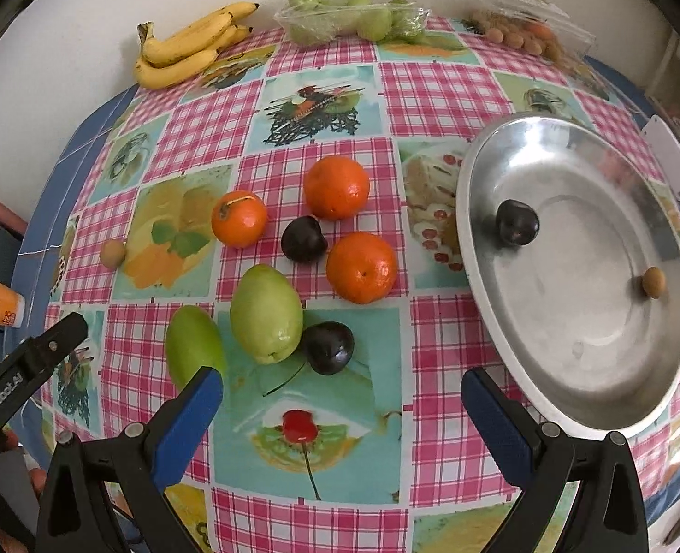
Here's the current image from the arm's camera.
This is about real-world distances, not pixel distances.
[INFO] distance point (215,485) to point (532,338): 8.5 inches
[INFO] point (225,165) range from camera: 8.3 inches
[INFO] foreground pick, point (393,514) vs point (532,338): point (393,514)
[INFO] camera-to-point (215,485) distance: 5.1 inches
